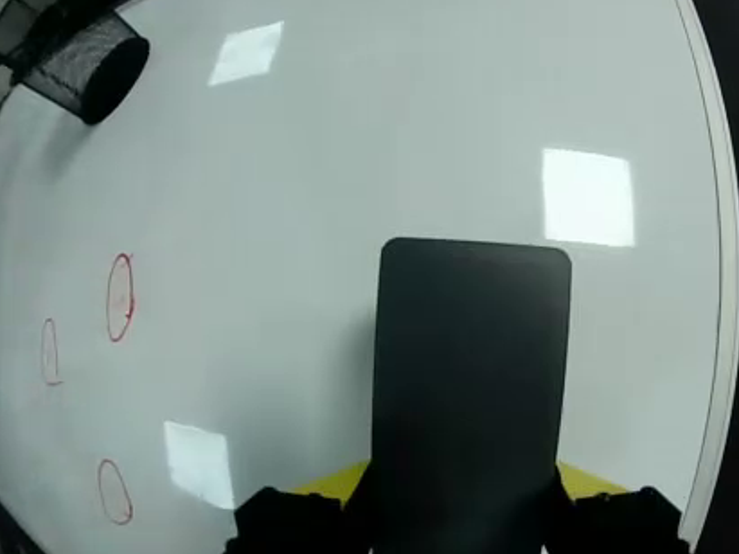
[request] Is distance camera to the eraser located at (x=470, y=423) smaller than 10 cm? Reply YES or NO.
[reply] YES
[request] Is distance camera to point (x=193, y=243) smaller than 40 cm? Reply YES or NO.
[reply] YES
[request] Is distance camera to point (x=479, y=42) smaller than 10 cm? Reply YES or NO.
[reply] NO
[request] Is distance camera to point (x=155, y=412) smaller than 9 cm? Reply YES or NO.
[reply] NO
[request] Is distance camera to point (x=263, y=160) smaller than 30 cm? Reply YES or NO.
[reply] YES
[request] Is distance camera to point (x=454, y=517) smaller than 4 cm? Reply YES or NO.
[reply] NO
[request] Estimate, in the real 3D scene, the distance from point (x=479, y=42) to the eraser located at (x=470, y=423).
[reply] 18.7 cm
